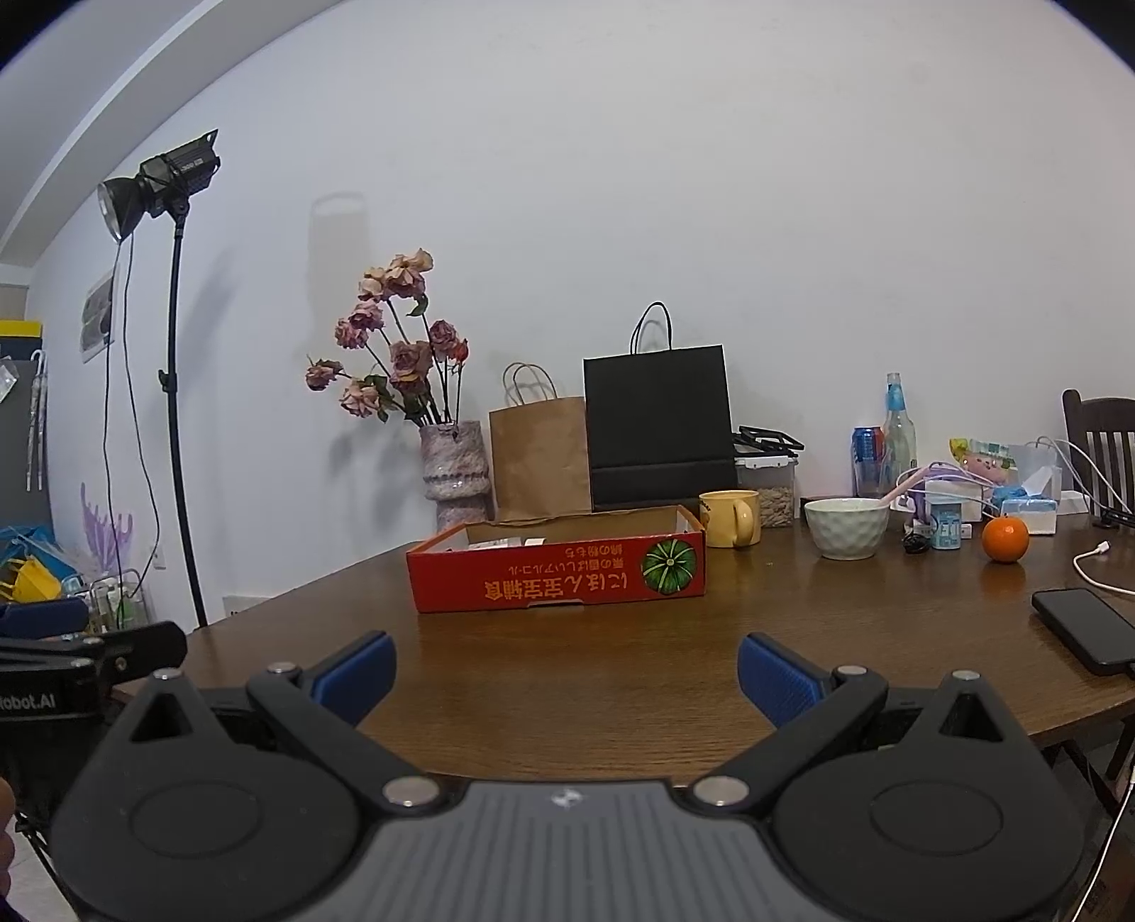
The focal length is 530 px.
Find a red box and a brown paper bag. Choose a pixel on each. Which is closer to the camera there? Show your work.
Red box: pixel (636, 555), depth: about 54.2 cm
Brown paper bag: pixel (541, 478), depth: about 99.7 cm
Comparison: 54.2 < 99.7
Closer to the camera: red box
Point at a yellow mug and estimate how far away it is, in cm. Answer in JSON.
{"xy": [731, 513], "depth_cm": 75.2}
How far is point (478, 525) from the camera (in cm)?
79.4
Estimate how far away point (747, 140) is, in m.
0.859
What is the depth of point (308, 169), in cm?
110.7
